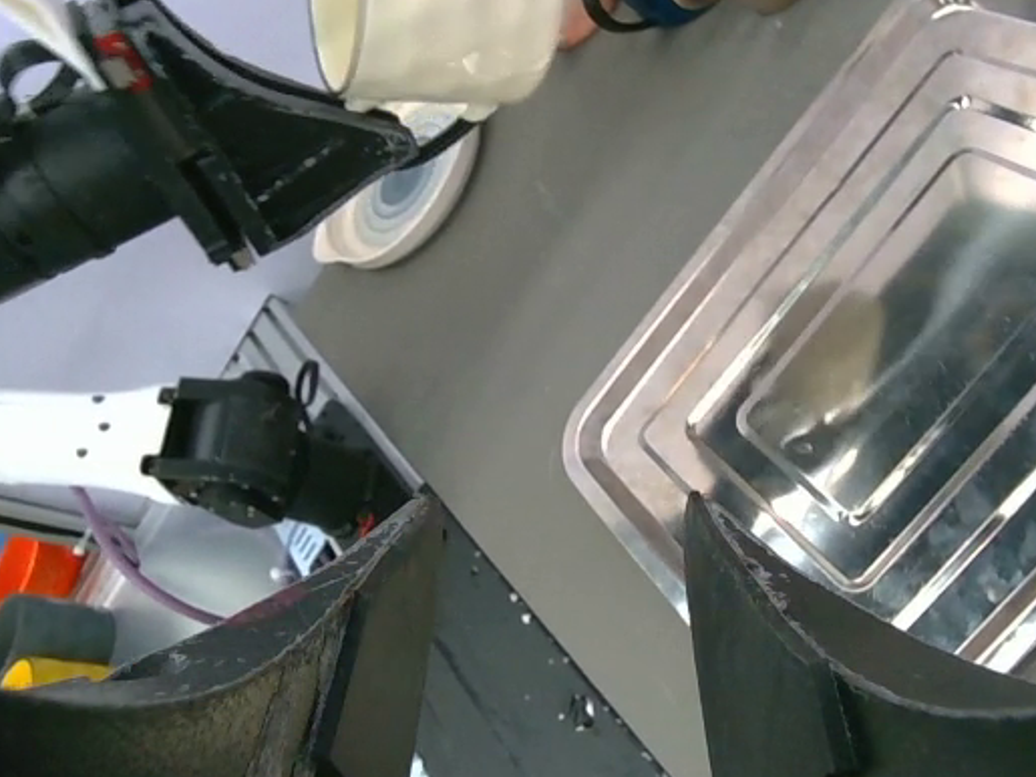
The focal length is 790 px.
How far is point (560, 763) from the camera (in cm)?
40.7
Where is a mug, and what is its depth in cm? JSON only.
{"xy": [437, 9], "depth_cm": 29.1}
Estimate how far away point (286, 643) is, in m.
0.08
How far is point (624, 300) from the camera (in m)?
0.49
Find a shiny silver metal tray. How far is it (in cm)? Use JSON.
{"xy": [934, 359], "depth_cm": 35.5}
